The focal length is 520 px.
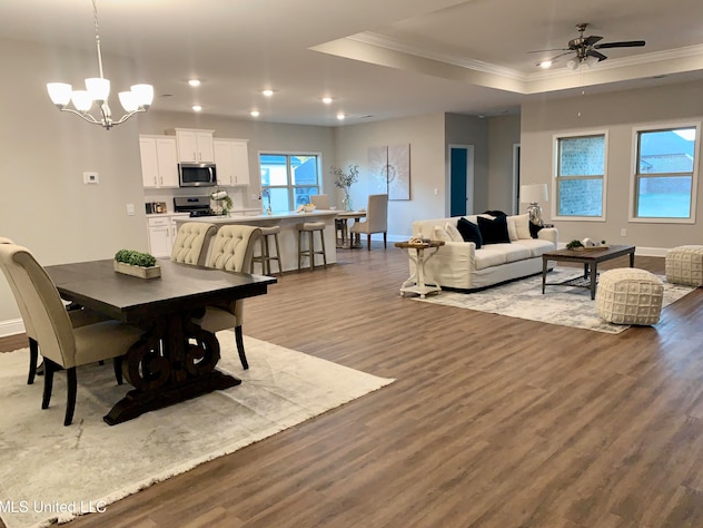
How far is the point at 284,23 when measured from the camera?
4415mm

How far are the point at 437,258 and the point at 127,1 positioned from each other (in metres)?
3.94

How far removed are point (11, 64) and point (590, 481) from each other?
17.7 feet

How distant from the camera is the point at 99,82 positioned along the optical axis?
3273 mm

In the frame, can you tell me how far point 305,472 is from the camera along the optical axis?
236 centimetres

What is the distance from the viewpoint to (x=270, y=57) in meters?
5.52

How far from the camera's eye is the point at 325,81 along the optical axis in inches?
271

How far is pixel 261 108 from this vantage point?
29.9ft

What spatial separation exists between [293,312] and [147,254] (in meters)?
2.03

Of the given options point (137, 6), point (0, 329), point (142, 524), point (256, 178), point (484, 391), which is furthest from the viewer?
point (256, 178)

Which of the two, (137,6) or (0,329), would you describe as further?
(0,329)

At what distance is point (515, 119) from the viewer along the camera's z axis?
11.1 metres

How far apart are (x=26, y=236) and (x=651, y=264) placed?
25.9ft

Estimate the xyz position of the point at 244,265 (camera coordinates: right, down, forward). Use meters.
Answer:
(-0.76, 0.01, 3.68)

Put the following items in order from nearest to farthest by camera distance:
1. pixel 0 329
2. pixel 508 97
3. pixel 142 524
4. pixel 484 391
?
1. pixel 142 524
2. pixel 484 391
3. pixel 0 329
4. pixel 508 97

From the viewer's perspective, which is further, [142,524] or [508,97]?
[508,97]

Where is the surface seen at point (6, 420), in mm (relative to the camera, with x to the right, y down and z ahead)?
(-1946, 881, 2926)

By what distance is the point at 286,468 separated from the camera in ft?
7.87

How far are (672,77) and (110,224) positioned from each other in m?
7.65

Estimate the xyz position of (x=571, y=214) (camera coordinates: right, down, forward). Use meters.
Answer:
(3.95, -0.89, 9.32)

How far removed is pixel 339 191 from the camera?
12.4 m

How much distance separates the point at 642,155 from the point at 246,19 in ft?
22.7
